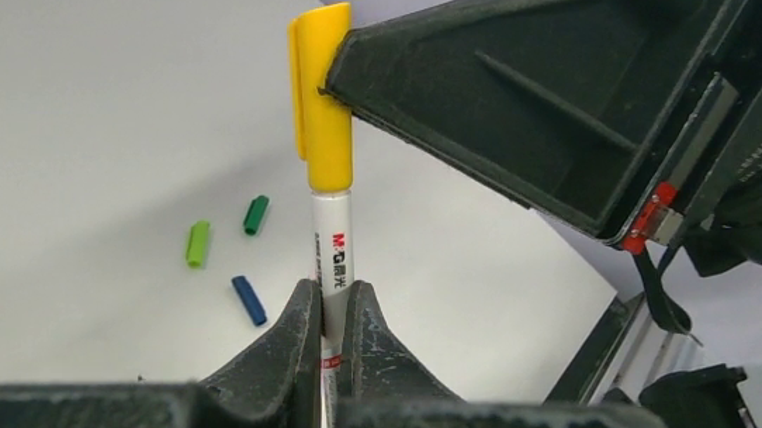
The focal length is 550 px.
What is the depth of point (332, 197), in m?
0.131
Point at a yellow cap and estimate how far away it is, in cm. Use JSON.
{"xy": [324, 121], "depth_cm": 12.5}
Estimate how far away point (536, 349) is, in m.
0.545
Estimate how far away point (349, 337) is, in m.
0.106
